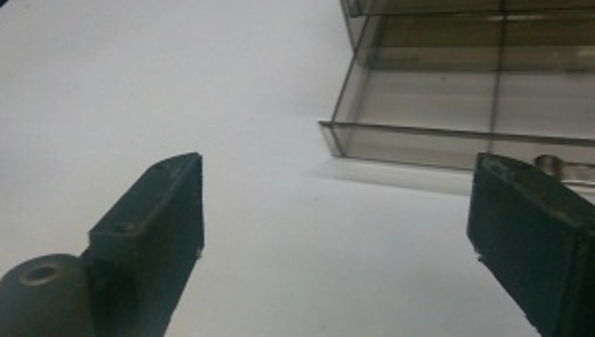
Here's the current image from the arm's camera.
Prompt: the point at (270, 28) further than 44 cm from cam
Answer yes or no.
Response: no

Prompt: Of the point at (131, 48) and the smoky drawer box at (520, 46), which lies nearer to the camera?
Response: In this photo, of the point at (131, 48) and the smoky drawer box at (520, 46), the one closer to the camera is the smoky drawer box at (520, 46).

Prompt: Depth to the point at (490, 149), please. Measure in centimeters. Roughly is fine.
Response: The point at (490, 149) is at a depth of 19 cm.

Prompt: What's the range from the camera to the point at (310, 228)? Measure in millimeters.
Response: The estimated depth of the point at (310, 228) from the camera is 216 mm.

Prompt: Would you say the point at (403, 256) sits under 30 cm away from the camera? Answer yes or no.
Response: yes

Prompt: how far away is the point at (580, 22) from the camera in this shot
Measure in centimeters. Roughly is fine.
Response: From the viewpoint of this photo, the point at (580, 22) is 23 cm away.

